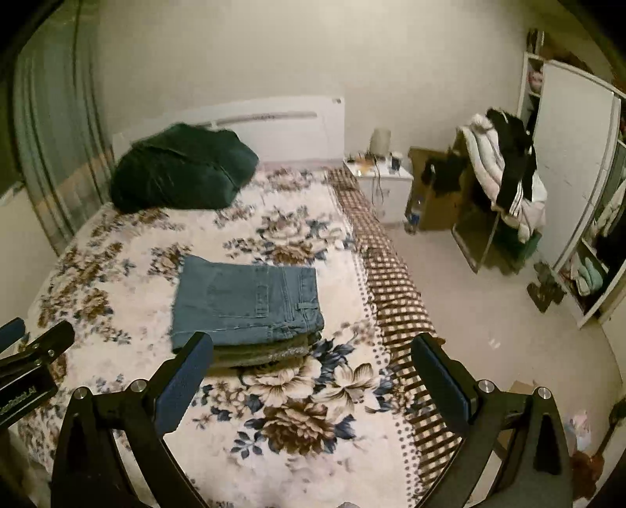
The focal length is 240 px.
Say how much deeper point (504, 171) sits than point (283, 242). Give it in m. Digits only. 0.151
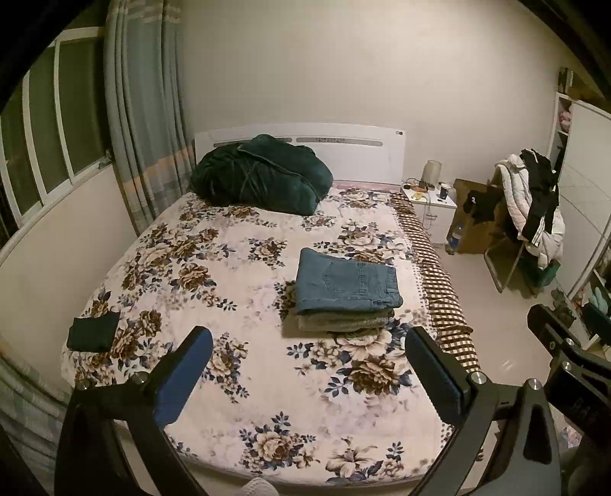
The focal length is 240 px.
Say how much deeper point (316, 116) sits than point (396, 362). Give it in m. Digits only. 1.043
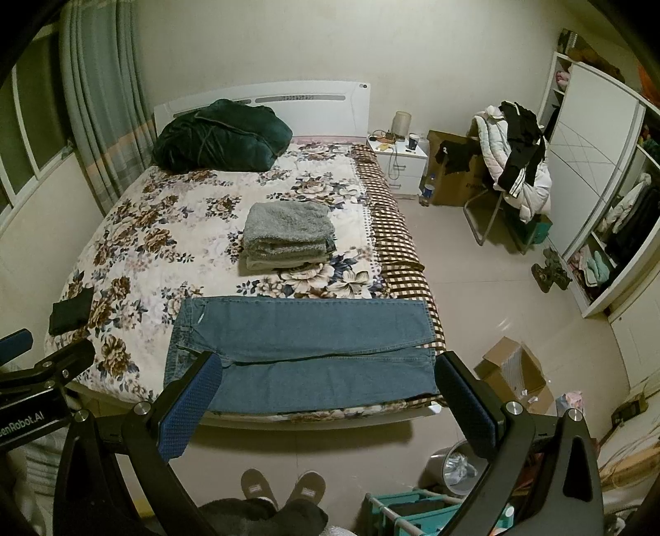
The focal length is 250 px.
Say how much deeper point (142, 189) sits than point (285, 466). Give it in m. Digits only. 0.524
